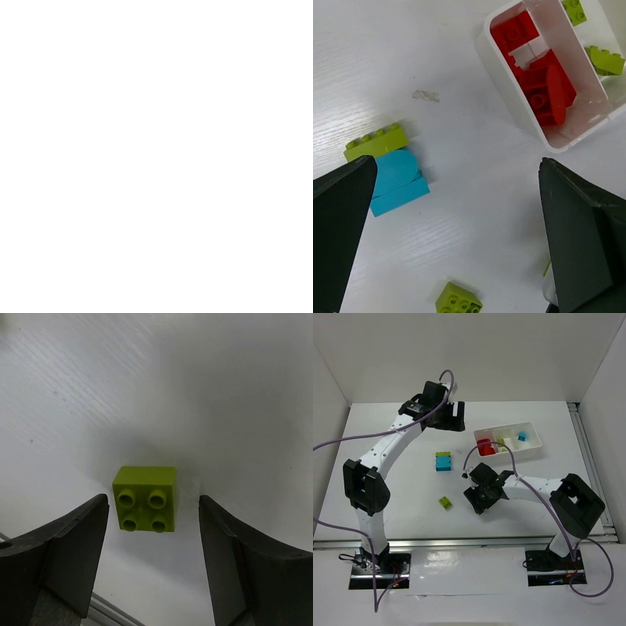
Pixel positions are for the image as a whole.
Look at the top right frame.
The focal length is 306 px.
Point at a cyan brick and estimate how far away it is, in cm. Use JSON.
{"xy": [397, 181], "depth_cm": 31.8}
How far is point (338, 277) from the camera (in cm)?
10.9
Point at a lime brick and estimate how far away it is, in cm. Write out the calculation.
Pixel: (376, 141)
Edges: (346, 157), (405, 132)
Apparent span = √((405 − 346)² + (157 − 132)²) = 64 px
Physical span ≈ 6.4 cm
Depth = focal length × physical span / apparent span = 306 × 6.4 / 64 = 30.6 cm
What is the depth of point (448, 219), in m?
0.37
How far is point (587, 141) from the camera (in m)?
0.39
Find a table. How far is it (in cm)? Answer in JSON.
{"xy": [457, 228], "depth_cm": 37.0}
